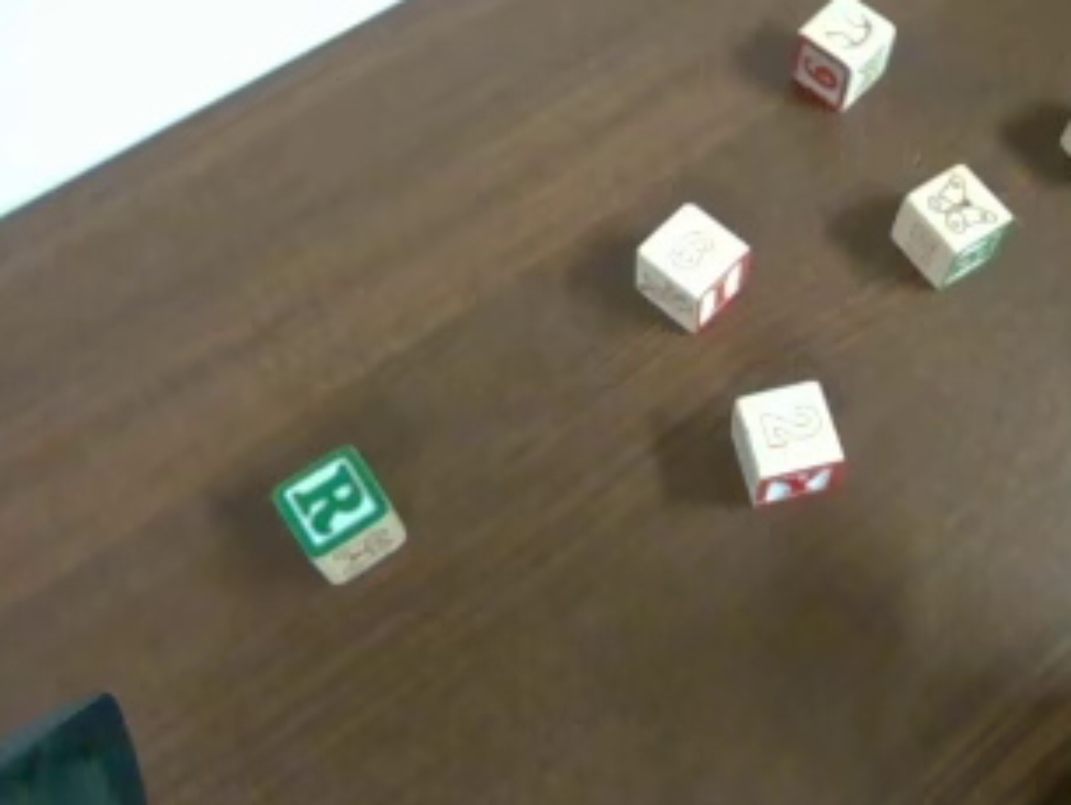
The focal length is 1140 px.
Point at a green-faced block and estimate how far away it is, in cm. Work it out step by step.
Location: (337, 516)
Opposite edges: (309, 466), (370, 564)
Size in pixels = √((370 - 309)² + (564 - 466)²) = 115 px
Real size ≈ 4.0 cm
Depth = focal length · real size / size in pixels = 1140 · 4.0 / 115 = 39.7 cm
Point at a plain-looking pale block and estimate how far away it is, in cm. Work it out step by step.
Location: (694, 257)
Opposite edges: (657, 231), (728, 303)
Size in pixels = √((728 - 657)² + (303 - 231)²) = 101 px
Real size ≈ 3.8 cm
Depth = focal length · real size / size in pixels = 1140 · 3.8 / 101 = 42.9 cm
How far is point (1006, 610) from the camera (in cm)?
39.5
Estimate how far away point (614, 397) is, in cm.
42.6
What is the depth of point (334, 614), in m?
0.386
